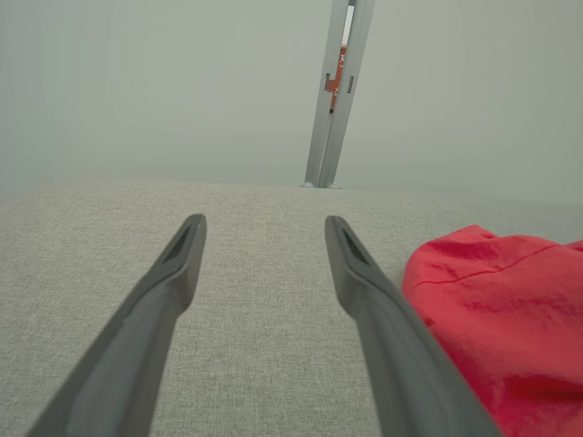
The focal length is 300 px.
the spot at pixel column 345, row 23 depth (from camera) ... 0.599 m.
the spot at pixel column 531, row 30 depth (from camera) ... 0.645 m.
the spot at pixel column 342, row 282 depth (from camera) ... 0.090 m.
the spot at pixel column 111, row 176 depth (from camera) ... 0.703 m.
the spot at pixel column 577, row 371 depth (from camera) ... 0.178 m.
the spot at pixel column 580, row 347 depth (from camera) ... 0.186 m.
